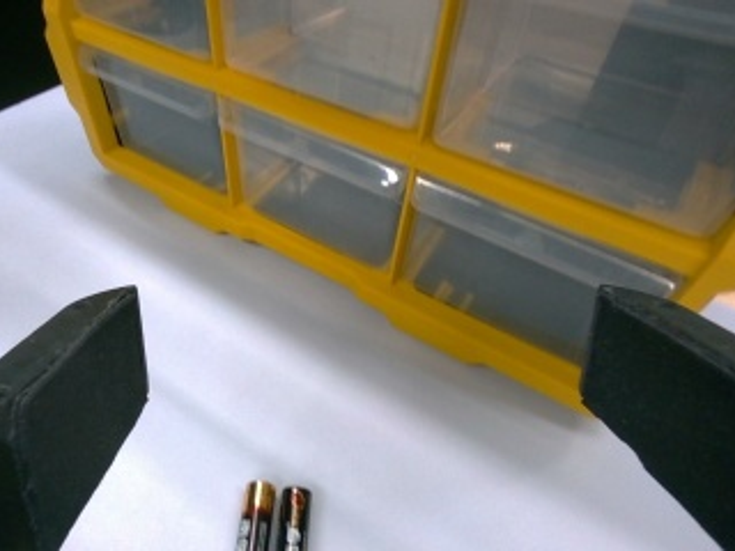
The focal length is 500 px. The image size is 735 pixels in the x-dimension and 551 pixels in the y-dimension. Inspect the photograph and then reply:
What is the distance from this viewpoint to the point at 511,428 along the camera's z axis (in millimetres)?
268

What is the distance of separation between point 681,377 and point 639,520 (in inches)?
8.13

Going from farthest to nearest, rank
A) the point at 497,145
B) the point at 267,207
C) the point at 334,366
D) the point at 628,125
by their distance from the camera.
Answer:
the point at 267,207
the point at 334,366
the point at 497,145
the point at 628,125

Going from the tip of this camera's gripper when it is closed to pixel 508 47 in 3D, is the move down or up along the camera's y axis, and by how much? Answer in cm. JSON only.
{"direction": "up", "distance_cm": 9.1}

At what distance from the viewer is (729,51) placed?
0.156m

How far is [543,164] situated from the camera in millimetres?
206

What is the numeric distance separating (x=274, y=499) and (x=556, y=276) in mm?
165

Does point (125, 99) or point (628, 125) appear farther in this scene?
point (125, 99)

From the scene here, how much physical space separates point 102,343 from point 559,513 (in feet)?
0.766

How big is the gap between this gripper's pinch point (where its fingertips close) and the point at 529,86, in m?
0.127

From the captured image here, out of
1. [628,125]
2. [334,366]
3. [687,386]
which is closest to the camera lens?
[687,386]

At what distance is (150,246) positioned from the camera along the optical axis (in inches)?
12.98

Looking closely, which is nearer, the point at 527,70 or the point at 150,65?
the point at 527,70

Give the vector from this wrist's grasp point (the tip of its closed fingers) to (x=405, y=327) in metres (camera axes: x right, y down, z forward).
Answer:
(0.023, 0.022, 0.184)

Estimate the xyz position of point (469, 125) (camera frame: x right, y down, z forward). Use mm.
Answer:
(42, -62, 211)

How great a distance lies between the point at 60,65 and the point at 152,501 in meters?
0.286

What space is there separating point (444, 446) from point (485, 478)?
0.024m

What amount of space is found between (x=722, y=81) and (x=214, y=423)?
24.7cm

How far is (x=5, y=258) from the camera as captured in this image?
310 mm

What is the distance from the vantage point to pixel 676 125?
0.574 ft

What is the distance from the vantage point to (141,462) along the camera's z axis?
233 millimetres

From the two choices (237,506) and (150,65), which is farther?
(150,65)

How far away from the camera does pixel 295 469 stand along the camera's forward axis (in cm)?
24.0

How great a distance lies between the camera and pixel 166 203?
358 mm

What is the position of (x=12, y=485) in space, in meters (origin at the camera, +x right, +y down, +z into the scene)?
(-0.044, 0.026, 0.057)

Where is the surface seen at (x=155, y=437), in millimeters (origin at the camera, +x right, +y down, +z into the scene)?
(-107, 82, 242)

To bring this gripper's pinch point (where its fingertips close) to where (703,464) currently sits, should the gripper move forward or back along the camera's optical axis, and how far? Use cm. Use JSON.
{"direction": "back", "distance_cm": 3.6}
